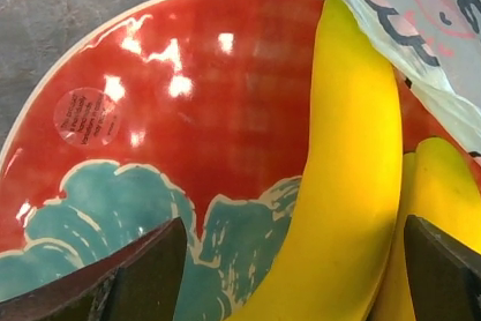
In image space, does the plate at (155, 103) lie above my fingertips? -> Yes.
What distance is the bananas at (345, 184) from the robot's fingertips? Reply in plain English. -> roughly 0.023 metres
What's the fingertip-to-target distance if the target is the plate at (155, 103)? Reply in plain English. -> Roughly 0.089 metres.
